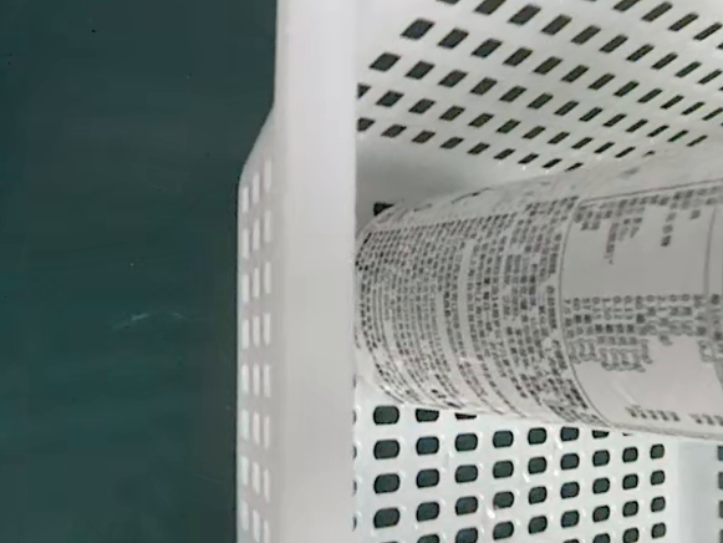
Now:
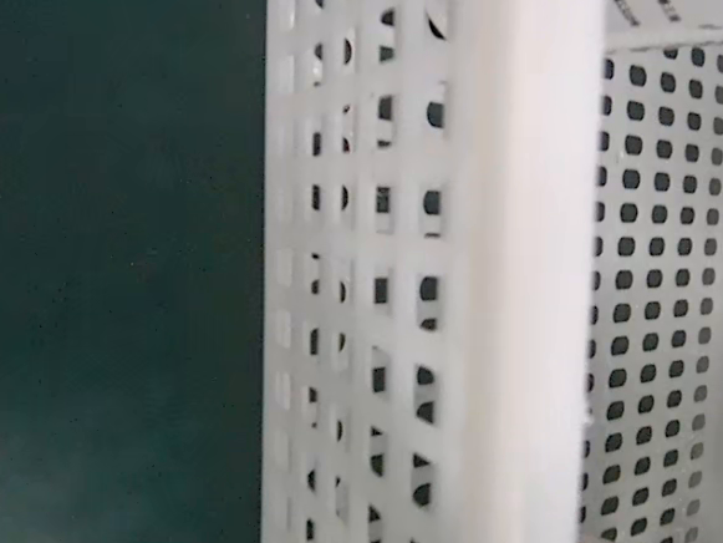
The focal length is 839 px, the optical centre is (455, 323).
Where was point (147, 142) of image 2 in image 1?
[153, 515]
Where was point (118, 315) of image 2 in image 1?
out of view
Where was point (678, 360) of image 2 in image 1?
out of view
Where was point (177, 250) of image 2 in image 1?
out of view
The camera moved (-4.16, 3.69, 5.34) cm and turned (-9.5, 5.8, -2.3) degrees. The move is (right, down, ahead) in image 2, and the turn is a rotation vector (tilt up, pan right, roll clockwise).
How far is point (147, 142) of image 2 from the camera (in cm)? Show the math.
In image 1: (153, 515)
Lens distortion: small, but non-square pixels can throw off triangulation
Depth ≈ 14.9 cm
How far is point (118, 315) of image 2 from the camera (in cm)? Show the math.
In image 1: out of view, so can't triangulate
Depth ≈ 14.8 cm
